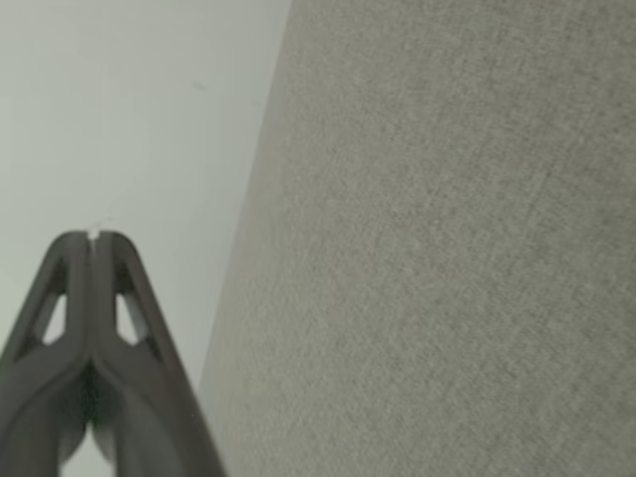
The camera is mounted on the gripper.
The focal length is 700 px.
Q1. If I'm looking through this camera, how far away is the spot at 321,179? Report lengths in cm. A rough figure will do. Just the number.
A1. 34

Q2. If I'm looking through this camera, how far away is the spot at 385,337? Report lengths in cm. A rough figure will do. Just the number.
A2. 27

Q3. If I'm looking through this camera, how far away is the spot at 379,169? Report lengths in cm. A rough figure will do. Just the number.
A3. 28

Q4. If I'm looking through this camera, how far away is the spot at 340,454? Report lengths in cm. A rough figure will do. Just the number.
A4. 30

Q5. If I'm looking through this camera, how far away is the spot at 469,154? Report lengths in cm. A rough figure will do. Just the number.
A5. 23

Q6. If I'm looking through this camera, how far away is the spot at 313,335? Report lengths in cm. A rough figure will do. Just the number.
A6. 33

